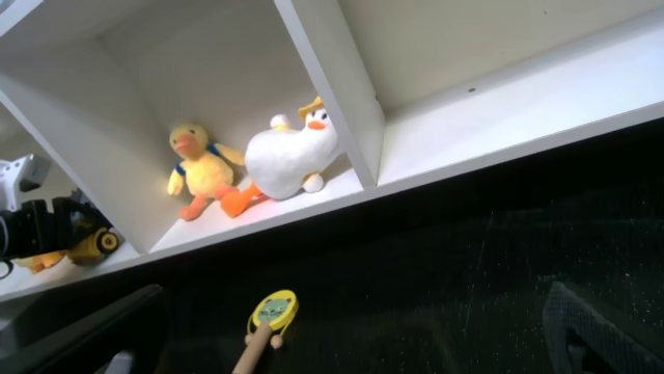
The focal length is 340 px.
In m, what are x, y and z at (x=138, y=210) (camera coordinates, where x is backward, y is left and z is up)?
(-0.437, 0.248, -0.026)

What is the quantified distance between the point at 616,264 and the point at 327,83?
0.254 metres

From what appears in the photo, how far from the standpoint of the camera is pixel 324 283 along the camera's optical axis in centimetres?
37.1

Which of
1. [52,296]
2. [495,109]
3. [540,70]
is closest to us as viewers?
[495,109]

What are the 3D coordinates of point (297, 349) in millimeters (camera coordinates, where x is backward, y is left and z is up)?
(-311, 30, -146)

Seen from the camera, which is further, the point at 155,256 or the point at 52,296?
the point at 52,296

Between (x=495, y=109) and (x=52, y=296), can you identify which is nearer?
(x=495, y=109)

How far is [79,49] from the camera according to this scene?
1.384 ft

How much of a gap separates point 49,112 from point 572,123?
516 mm

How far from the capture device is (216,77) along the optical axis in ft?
1.479

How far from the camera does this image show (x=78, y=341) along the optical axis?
68mm

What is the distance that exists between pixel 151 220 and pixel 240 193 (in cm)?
14.0

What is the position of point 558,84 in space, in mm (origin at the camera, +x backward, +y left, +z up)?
(-322, -218, 101)

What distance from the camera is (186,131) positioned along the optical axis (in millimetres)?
453

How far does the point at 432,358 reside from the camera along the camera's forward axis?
248mm

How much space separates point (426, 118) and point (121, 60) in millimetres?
415

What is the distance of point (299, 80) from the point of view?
1.423 feet

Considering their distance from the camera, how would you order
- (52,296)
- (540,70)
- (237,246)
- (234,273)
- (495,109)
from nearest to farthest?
(495,109) → (540,70) → (234,273) → (237,246) → (52,296)

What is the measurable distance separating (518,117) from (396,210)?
173 mm

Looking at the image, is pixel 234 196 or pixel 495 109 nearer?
pixel 495 109

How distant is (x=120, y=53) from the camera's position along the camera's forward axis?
457 millimetres

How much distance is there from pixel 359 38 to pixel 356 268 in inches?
10.98

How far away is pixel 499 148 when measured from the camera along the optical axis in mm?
277
